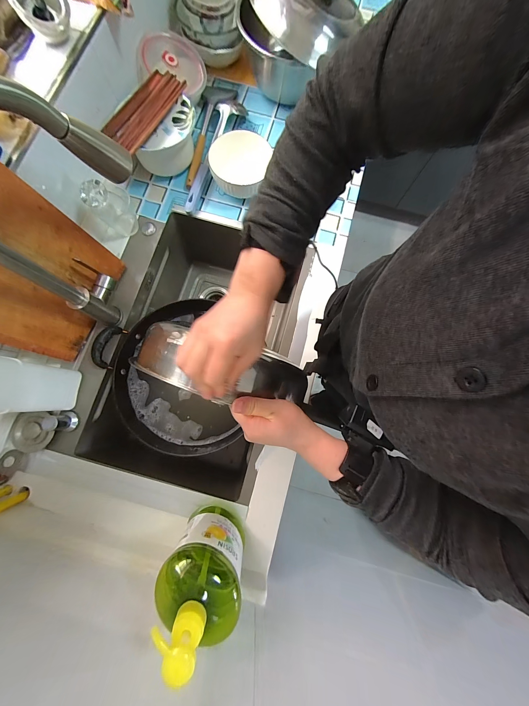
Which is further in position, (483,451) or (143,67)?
(143,67)

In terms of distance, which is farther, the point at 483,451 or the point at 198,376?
the point at 198,376

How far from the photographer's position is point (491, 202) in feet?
0.45

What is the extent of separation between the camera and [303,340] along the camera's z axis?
0.59 meters

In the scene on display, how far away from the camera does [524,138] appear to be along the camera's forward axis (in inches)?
4.94

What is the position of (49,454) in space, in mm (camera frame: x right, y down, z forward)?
(-442, 209, 526)

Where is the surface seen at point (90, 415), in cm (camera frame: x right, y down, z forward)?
(-38.3, 13.8, 56.3)

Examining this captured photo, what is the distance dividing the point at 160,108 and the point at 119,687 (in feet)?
3.19

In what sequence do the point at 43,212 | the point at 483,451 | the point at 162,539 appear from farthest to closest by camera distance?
1. the point at 162,539
2. the point at 43,212
3. the point at 483,451

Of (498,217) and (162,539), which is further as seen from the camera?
(162,539)

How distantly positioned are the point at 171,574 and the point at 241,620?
162 mm

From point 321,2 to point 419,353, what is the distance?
863 millimetres

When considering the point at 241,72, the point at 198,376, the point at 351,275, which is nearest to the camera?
the point at 198,376

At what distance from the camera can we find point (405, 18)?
15.9 centimetres

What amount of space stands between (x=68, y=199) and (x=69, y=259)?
0.16 meters

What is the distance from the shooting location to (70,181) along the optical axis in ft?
1.69

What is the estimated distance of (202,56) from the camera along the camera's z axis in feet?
2.16

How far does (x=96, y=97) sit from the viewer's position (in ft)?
1.75

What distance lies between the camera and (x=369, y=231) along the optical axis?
1419 mm

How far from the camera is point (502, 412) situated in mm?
157

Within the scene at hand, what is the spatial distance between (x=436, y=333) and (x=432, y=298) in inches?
0.95

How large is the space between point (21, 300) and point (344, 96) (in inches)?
21.97

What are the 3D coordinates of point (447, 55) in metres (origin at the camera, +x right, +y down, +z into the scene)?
(0.103, -0.168, 0.145)
